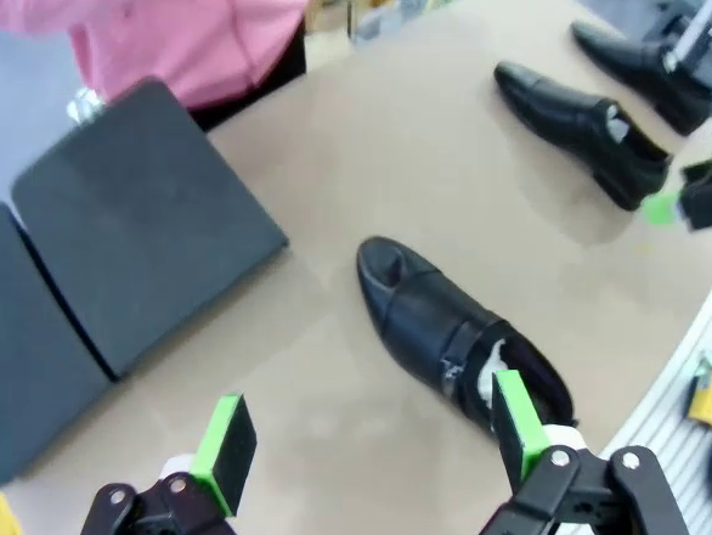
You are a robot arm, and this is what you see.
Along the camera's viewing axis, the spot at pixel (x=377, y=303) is 42.8 cm out.
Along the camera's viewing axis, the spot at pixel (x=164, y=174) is 40.7 cm out.
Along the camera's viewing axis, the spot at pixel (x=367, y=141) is 53.1 cm out.
